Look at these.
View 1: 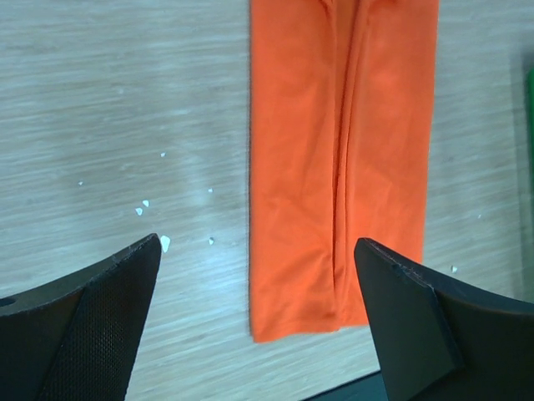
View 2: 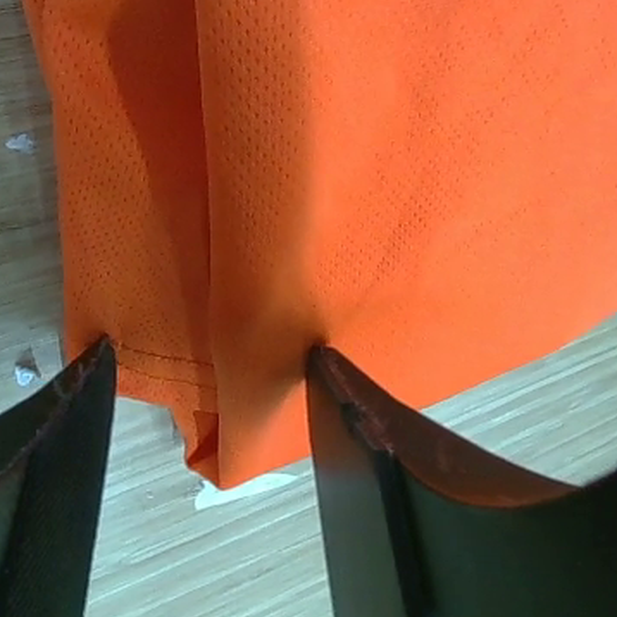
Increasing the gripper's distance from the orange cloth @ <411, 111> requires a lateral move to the left.
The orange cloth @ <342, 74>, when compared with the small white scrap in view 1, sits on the right.
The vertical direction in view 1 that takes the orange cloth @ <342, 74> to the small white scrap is down.
